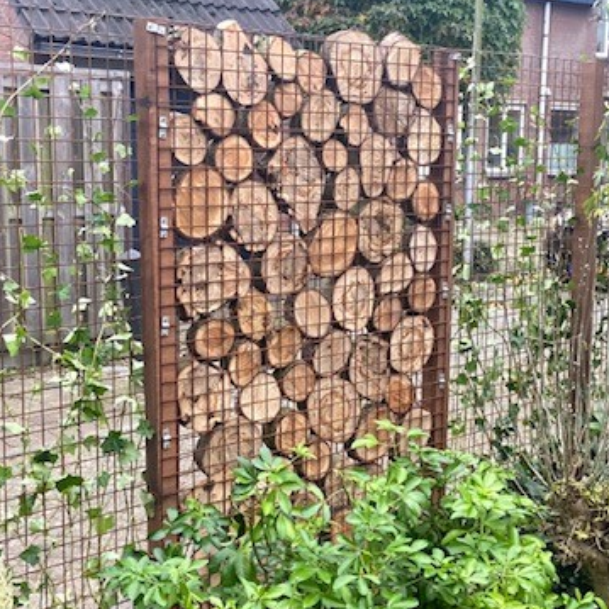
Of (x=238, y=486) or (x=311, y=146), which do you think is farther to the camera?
(x=311, y=146)

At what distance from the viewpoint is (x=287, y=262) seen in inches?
129

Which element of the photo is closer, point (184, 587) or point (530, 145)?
point (184, 587)

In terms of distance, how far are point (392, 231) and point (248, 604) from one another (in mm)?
1613

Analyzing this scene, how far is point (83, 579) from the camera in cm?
288

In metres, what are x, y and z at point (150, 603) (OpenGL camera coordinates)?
(-0.35, -0.67, -2.41)

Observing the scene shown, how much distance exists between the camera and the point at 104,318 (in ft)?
9.51

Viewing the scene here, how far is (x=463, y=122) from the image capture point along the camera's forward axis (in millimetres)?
4185

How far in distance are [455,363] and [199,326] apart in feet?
5.28

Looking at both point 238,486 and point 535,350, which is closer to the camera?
point 238,486

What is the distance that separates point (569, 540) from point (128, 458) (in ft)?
4.07

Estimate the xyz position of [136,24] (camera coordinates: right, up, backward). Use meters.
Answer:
(-0.44, 0.73, -2.82)

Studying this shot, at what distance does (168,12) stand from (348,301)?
7336 millimetres

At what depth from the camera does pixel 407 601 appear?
2.41 meters

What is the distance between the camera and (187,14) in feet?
33.8

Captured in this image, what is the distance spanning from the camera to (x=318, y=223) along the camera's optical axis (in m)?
3.35

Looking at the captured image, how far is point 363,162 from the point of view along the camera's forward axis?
11.4 ft

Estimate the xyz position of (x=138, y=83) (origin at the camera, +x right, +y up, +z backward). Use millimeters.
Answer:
(-442, 586, -2866)

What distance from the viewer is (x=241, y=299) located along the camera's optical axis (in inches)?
125

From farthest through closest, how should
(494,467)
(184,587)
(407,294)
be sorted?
1. (407,294)
2. (494,467)
3. (184,587)

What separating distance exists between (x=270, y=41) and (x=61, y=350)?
42.9 inches

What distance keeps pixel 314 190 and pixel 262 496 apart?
3.35 ft

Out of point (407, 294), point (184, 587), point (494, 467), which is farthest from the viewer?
point (407, 294)
